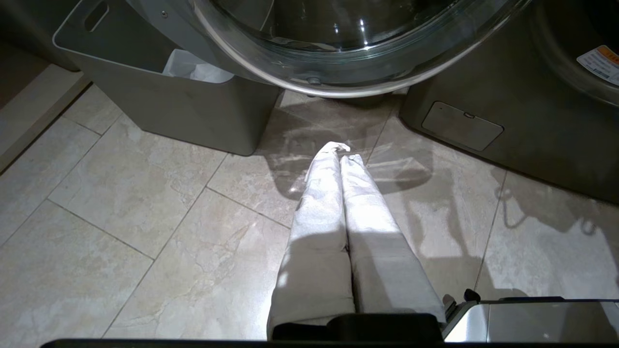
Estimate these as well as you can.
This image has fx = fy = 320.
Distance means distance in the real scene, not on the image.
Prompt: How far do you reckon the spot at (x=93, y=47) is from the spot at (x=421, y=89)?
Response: 73.1 cm.

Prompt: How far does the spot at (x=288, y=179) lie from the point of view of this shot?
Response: 80.2 cm.

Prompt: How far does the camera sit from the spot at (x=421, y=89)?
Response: 72.0 cm.

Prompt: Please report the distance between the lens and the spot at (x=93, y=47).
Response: 67.3 cm.

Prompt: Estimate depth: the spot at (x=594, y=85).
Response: 54.8 cm.

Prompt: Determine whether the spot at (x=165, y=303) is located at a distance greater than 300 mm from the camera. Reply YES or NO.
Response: YES.

